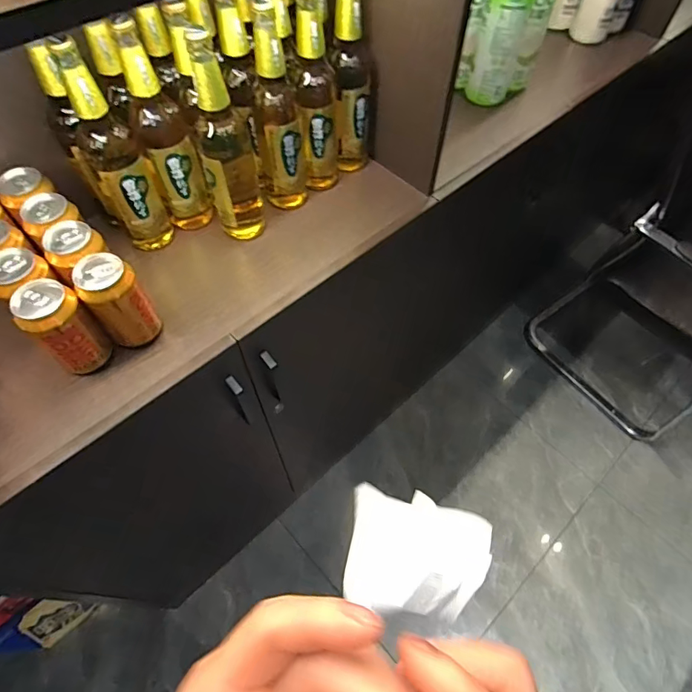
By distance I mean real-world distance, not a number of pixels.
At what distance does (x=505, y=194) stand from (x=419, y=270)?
0.293m

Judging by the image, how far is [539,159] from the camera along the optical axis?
3.626 feet

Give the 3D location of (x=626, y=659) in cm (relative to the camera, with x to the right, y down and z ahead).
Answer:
(75.2, 83.8, 115.0)

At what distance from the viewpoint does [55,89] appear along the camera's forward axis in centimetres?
53.9

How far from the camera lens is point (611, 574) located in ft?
4.173

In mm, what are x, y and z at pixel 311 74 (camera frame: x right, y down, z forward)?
(-46, -371, 624)

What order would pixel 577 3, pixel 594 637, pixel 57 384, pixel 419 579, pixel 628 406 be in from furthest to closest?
pixel 628 406 > pixel 594 637 > pixel 577 3 > pixel 57 384 > pixel 419 579

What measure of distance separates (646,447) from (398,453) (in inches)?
32.06

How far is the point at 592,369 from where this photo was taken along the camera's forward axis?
5.396ft

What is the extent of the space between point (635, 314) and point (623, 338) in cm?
18.0

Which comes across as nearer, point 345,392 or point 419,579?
point 419,579

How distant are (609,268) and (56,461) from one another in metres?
1.378

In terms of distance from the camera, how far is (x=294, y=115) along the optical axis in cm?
60.5

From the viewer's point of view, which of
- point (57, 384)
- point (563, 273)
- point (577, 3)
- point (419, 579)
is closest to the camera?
point (419, 579)

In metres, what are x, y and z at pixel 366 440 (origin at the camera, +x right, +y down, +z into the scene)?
(0.070, 0.308, 1.433)

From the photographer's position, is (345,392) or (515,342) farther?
(515,342)

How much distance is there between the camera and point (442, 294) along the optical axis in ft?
4.365

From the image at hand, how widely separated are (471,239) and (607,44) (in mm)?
525

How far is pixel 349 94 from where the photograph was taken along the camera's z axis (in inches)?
26.28

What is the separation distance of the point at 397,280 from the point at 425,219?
180 mm

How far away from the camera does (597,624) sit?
119.8cm

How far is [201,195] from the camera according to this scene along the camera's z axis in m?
0.671
